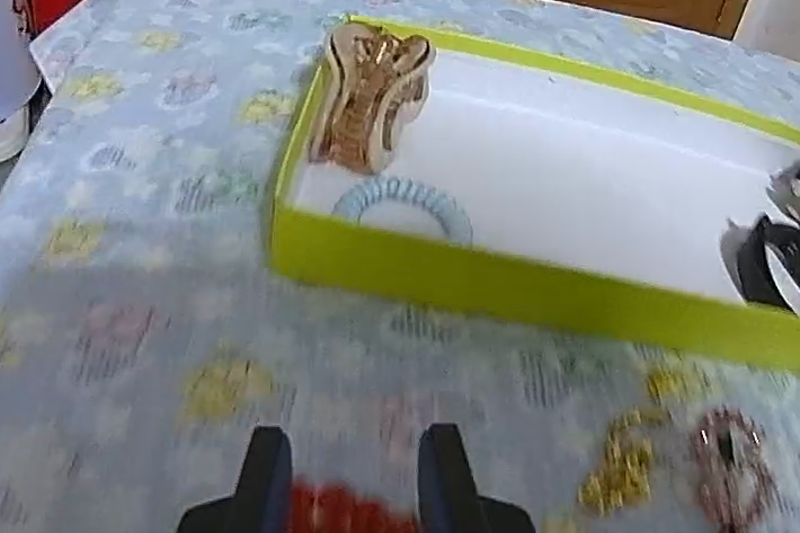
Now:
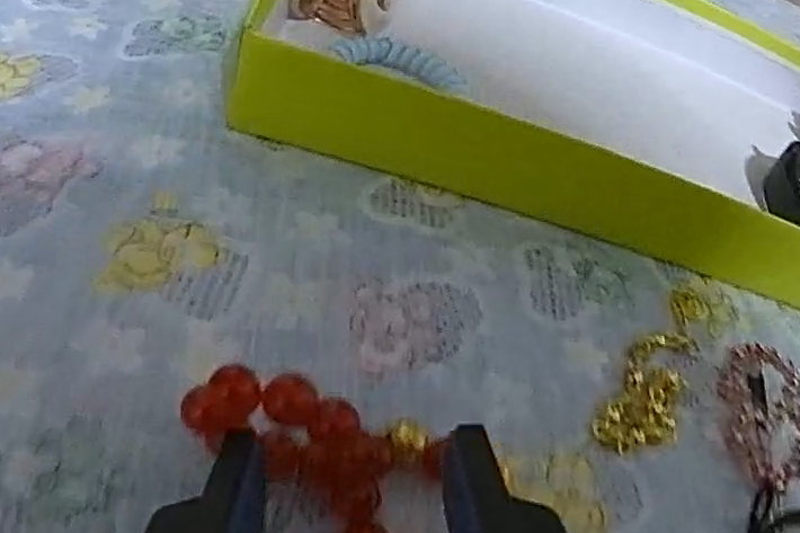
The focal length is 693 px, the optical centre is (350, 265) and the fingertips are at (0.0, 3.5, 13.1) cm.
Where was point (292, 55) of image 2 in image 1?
[316, 219]
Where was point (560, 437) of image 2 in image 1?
[551, 507]
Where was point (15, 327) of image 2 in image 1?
[120, 456]
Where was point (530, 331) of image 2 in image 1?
[524, 422]
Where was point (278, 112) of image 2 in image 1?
[310, 262]
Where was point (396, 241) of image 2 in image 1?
[413, 359]
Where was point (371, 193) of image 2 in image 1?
[390, 320]
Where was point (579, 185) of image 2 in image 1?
[559, 296]
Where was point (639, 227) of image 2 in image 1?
[618, 320]
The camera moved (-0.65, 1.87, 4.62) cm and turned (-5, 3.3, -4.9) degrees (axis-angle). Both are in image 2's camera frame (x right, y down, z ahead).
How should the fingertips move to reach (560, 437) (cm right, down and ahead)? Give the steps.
In image 1: (551, 507)
Lens distortion: significant, but it mostly cancels in the depth
Without the rotation = (551, 507) rotated by (5, -3.3, 4.9) degrees = (486, 452)
Disparity in x = 486 - 560 = -74 px
Pixels from centre = 486 - 350 = 136 px
Depth = (focal length * move right - pixels from centre * move ahead) / disparity = (693 * (-0.65) - 136 * 4.62) / (-74) = (-450.45 - 628.32) / (-74) = -1078.77 / (-74) = 14.6 cm
Right of the camera: about 4.7 cm
Down from the camera: about 3.8 cm
Offset = (right, down, depth) - fingertips = (4.7, 3.8, 14.6) - (0.0, 3.5, 13.1) = (4.7, 0.3, 1.5) cm
Between the fingers? maybe
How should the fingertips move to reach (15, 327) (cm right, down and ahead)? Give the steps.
In image 1: (120, 456)
Lens distortion: too large to triangulate
Depth: about 14.1 cm
Right of the camera: about -7.4 cm
Down from the camera: about 1.4 cm
Offset = (right, down, depth) - fingertips = (-7.4, 1.4, 14.1) - (0.0, 3.5, 13.1) = (-7.4, -2.1, 1.0) cm
Between the fingers? no
